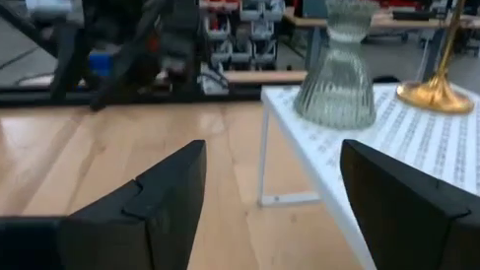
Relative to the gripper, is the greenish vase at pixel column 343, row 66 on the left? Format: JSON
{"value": false}
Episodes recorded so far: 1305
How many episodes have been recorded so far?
So far, 1305 episodes have been recorded.
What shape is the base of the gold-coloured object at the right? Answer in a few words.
Round
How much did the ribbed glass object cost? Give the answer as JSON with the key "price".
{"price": "can't tell from the photo"}
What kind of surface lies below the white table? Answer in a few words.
Light brown wood
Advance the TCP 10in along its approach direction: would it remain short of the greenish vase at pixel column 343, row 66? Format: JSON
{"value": false}
